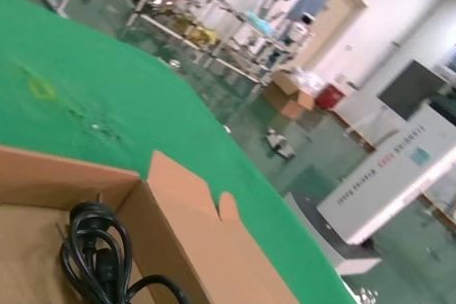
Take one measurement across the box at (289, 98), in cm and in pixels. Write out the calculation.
Actual size ~ 62.1 cm
Edges: (271, 79), (302, 112)
Apparent size = sqrt((302 - 271)**2 + (112 - 79)**2) = 45 px
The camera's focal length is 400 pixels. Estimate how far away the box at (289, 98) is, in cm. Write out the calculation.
Distance = focal length * actual size / apparent size = 400 * 62.1 / 45 = 552.0 cm
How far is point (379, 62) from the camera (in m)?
6.840
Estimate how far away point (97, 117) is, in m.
0.540
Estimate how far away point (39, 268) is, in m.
0.303
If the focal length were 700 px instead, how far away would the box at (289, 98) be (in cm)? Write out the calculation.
Distance = focal length * actual size / apparent size = 700 * 62.1 / 45 = 966.0 cm
